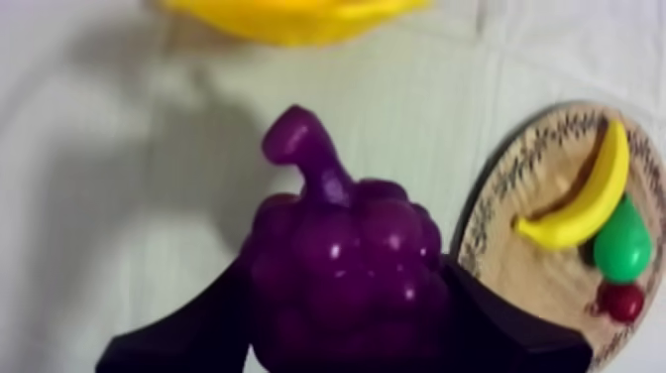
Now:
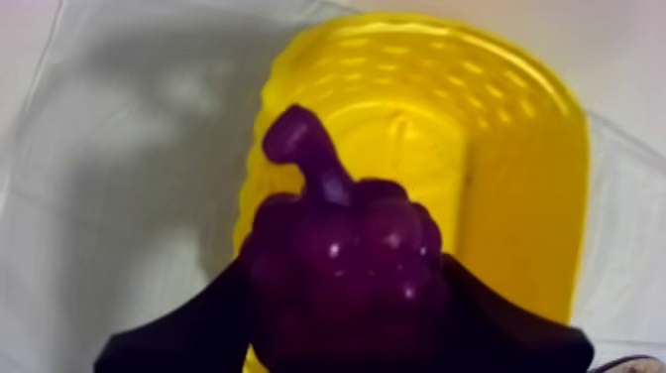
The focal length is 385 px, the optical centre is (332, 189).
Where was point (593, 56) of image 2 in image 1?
out of view
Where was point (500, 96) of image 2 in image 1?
out of view
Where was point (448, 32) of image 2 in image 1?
out of view
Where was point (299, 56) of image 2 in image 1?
out of view
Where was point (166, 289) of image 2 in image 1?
[111, 20]
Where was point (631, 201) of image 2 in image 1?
out of view
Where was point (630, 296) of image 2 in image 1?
[581, 37]
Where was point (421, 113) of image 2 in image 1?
out of view
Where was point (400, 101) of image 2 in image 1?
out of view
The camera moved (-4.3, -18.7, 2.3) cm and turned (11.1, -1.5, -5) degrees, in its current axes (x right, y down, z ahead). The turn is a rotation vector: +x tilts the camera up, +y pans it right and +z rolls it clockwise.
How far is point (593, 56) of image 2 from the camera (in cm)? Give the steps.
Same point in image 1: out of view, so can't triangulate
Depth by eye ≈ 32.2 cm
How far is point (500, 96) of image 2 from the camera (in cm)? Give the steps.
Same point in image 1: out of view, so can't triangulate
Depth by eye ≈ 23.8 cm
